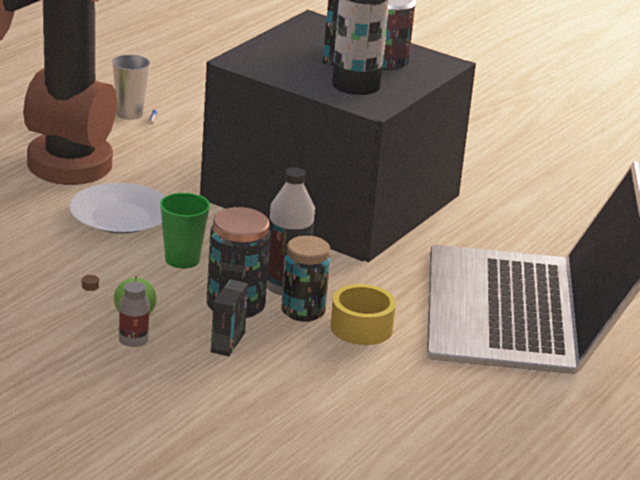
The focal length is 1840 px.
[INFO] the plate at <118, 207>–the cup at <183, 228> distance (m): 0.23
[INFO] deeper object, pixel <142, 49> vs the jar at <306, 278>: pixel <142, 49>
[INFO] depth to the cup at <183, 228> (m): 2.78
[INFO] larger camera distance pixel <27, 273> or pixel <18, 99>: pixel <18, 99>
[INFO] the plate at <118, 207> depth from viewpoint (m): 2.97
